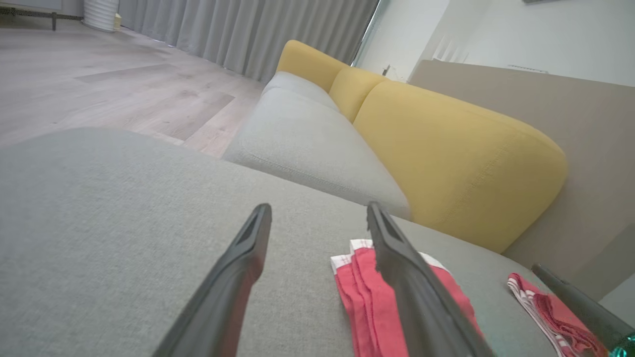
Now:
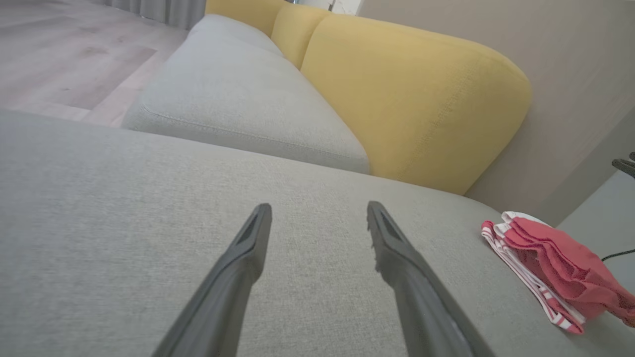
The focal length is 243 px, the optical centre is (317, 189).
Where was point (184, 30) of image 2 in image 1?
[257, 82]
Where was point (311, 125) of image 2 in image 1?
[363, 174]
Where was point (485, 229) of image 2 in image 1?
[511, 280]
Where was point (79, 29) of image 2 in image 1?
[178, 75]
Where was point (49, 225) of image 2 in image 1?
[219, 217]
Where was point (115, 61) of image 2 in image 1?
[203, 103]
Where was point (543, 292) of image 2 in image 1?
[559, 340]
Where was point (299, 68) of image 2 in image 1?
[353, 123]
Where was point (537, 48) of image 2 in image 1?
[575, 126]
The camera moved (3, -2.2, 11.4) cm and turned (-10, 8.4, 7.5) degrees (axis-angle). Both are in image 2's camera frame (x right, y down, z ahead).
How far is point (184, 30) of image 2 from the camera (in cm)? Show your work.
In image 1: (257, 82)
Lens distortion: small
Corrected for the turn = (257, 82) rotated by (10, -8.4, -7.5) degrees = (190, 32)
Parallax in x = 190 - 184 = 6 px, too small to triangulate
Depth ≈ 282.3 cm
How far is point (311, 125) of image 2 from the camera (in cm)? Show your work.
In image 1: (363, 174)
Lens distortion: small
Corrected for the turn = (363, 174) rotated by (10, -8.4, -7.5) degrees = (322, 127)
Parallax in x = 322 - 311 = 11 px
Pixels from centre = 322 - 317 = 5 px
Depth = (focal length · move right - pixels from centre · move ahead) / parallax = (243 · 3 - 5 · 11.4) / 11 = (729 - 57) / 11 = 672 / 11 = 61.1 cm
